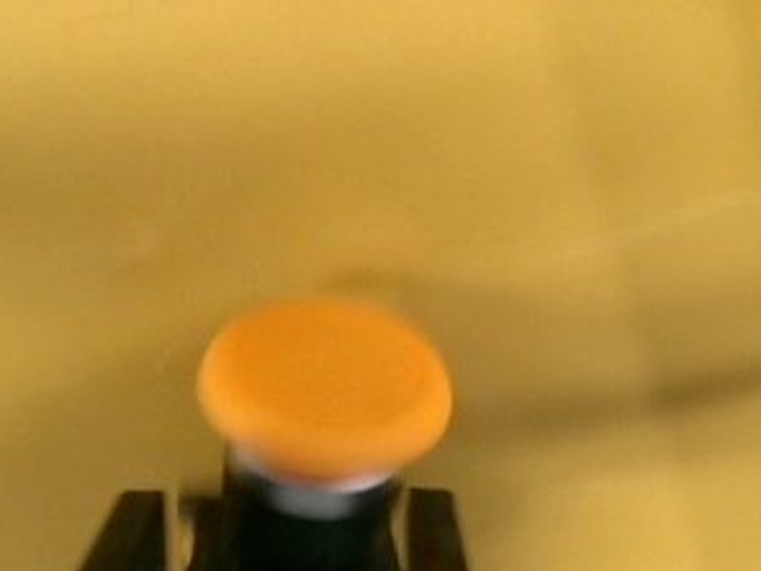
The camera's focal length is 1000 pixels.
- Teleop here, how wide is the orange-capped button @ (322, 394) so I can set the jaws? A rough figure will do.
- ~4 cm
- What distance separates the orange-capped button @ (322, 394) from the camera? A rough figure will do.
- ~14 cm
